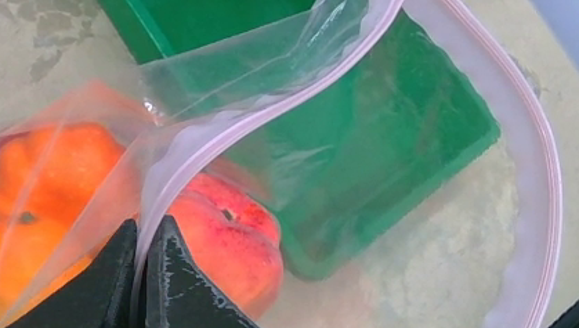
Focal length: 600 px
Say the depth of pixel <377, 260>. (in cm) Answer: 50.6
distance from camera to pixel <80, 325> in cm? Answer: 7.7
Give me the depth of pixel <217, 267>. (in cm) Answer: 25.4
Based on this photo, what's the distance between pixel <119, 83> and pixel <408, 284> in cm? Answer: 28.3
Now find how far pixel <578, 4> is from pixel <80, 325>. (in cm) Answer: 80.1
